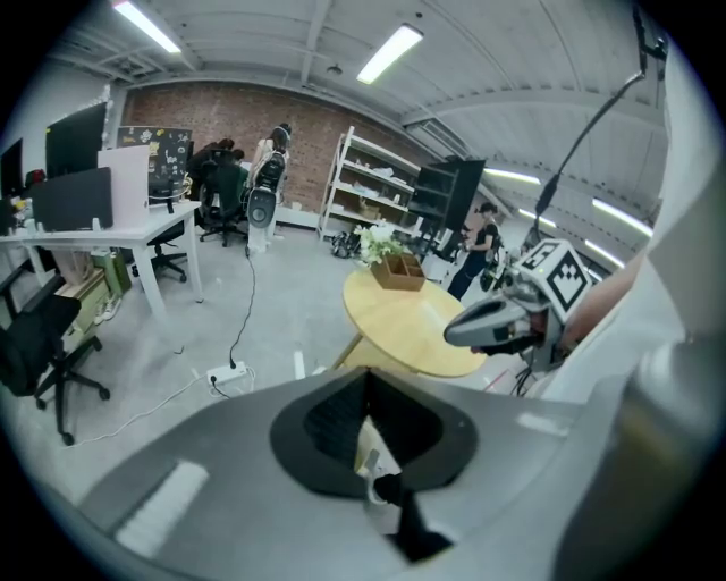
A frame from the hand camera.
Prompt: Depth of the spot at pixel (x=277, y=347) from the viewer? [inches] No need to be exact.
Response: 41 inches.

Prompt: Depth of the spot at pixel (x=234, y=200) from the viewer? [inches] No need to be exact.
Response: 66 inches.

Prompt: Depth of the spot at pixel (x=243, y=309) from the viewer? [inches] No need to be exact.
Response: 47 inches.

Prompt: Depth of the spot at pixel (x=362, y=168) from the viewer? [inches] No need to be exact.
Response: 102 inches.

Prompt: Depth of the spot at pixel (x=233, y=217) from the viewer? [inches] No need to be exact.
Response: 73 inches.

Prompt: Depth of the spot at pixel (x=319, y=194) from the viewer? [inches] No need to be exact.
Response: 123 inches.

